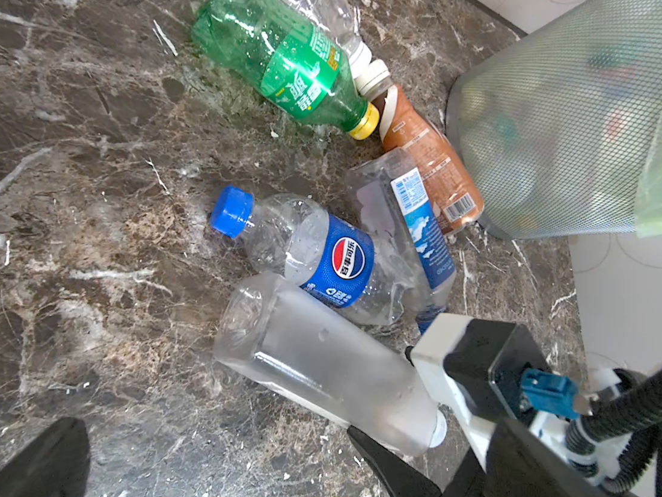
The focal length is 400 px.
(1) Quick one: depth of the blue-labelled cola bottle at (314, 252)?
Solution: approx. 27.1cm
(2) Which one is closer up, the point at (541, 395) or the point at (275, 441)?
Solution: the point at (541, 395)
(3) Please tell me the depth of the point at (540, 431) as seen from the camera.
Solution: approx. 18.7cm
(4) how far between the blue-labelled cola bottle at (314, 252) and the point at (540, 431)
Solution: approx. 14.7cm
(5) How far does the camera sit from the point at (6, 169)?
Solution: approx. 20.0cm
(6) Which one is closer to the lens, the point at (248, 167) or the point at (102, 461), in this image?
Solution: the point at (102, 461)
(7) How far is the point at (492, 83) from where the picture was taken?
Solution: approx. 45.1cm
